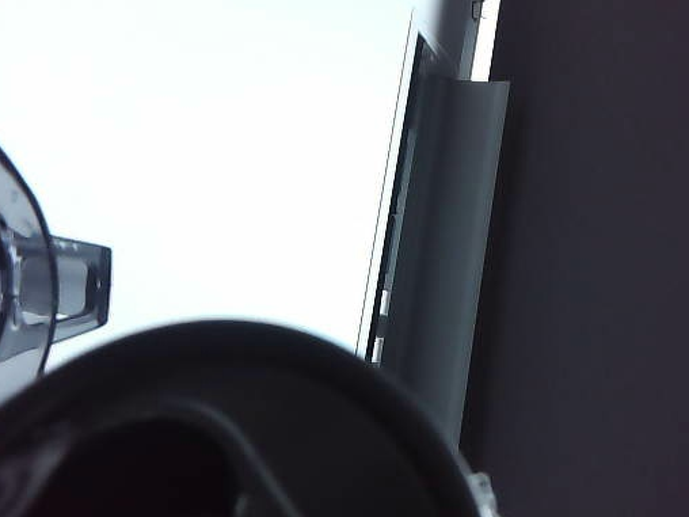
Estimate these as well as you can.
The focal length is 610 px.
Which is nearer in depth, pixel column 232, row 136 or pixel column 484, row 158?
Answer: Pixel column 232, row 136
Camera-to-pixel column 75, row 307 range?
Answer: 12.7cm
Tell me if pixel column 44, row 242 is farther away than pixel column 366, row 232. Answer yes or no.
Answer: No
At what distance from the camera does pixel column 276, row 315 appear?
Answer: 35.3cm
